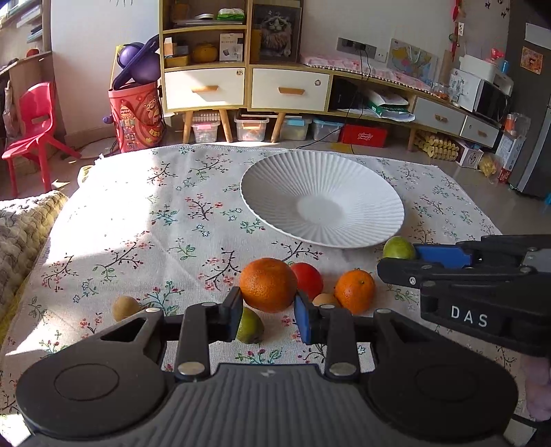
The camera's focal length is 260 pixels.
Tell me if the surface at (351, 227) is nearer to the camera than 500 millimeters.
yes

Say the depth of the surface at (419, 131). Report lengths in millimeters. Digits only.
1418

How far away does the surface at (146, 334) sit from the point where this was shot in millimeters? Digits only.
74

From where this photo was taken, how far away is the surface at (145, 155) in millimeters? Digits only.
406

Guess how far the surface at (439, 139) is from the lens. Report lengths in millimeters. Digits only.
1330

